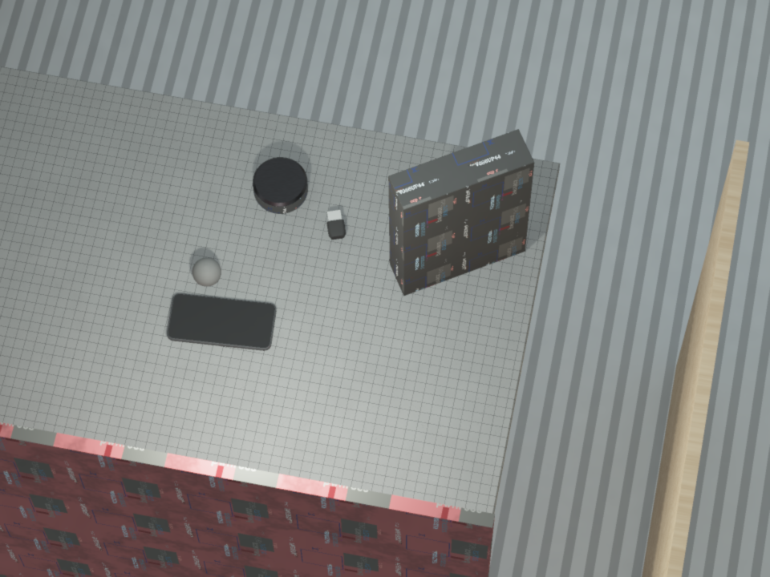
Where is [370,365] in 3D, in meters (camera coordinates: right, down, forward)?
(-0.022, 0.117, 3.768)

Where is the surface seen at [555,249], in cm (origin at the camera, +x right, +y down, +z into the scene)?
(31.8, -7.3, 467.0)

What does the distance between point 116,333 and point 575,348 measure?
1.100 meters

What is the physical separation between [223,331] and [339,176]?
0.316 metres

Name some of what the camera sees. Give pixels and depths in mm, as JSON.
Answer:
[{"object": "can", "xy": [280, 185], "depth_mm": 3851}, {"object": "box", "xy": [459, 211], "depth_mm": 3614}]

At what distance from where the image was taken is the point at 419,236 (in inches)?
143.19

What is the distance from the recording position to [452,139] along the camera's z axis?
4764 millimetres

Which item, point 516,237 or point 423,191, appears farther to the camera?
point 516,237

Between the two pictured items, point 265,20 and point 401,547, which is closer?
point 401,547

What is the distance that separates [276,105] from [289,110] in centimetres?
2.8

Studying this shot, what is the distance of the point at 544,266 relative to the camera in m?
4.656

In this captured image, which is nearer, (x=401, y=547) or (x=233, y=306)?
(x=401, y=547)

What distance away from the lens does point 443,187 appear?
3545 mm

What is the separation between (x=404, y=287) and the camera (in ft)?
12.409

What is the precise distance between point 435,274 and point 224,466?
21.84 inches

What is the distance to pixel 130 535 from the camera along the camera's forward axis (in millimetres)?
3724

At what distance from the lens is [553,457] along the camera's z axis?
4505 millimetres

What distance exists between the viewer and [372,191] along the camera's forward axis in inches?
152.96
